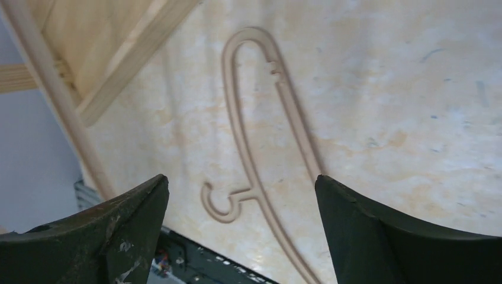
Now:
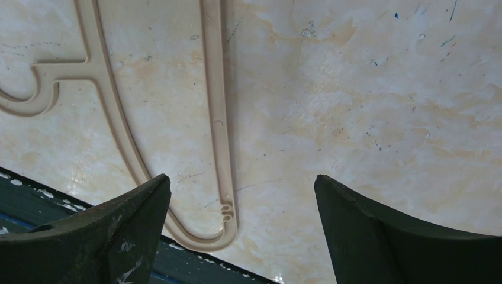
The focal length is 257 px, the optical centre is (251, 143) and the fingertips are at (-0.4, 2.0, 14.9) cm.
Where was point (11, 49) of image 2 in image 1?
[219, 189]
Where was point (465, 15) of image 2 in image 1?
[498, 99]
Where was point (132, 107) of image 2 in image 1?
[278, 210]
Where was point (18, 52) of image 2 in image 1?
[222, 190]
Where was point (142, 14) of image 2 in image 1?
[273, 159]
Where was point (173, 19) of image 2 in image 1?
[288, 157]
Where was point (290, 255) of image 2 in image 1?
out of view
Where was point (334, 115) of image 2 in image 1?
[420, 193]
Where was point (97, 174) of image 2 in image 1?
[267, 255]
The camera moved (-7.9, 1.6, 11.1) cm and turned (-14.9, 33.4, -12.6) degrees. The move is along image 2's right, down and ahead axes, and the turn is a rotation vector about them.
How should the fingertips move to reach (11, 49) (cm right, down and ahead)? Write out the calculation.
Same point in image 1: (219, 189)
Lens distortion: small
Without the rotation = (219, 189) rotated by (14.9, -33.4, 12.6) degrees = (28, 93)
Shift in y = 93 − 49 = 44 px
Pixels from centre = 93 − 143 = -50 px
Depth = (focal length × move down − pixels from centre × move ahead) / shift = (257 × 1.6 − (-50) × 11.1) / 44 = (411.2 − (-555)) / 44 = 966.2 / 44 = 22.0 cm
Right of the camera ≈ -20.8 cm
Down from the camera ≈ -8.2 cm
Offset = (right, down, depth) − fingertips = (-20.8, -8.2, 22.0) − (-0.4, 2.0, 14.9) = (-20.4, -10.2, 7.1) cm
If I closed now, would that point be between the fingertips? no
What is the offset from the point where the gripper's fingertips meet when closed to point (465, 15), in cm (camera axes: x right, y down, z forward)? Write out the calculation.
Same point in image 1: (498, 99)
Lens distortion: small
Without the rotation = (498, 99) rotated by (14.9, -33.4, 12.6) degrees = (313, 77)
Shift in x = 313 − 465 = -152 px
Pixels from centre = 313 − 251 = 62 px
Depth = (focal length × move right − pixels from centre × move ahead) / shift = (257 × (-7.9) − 62 × 11.1) / (-152) = (-2030.3 − 688.2) / (-152) = -2718.5 / (-152) = 17.9 cm
Right of the camera ≈ 15.1 cm
Down from the camera ≈ -9.1 cm
Offset = (right, down, depth) − fingertips = (15.1, -9.1, 17.9) − (-0.4, 2.0, 14.9) = (15.5, -11.1, 3.0) cm
If I closed now, would that point be between the fingertips? no
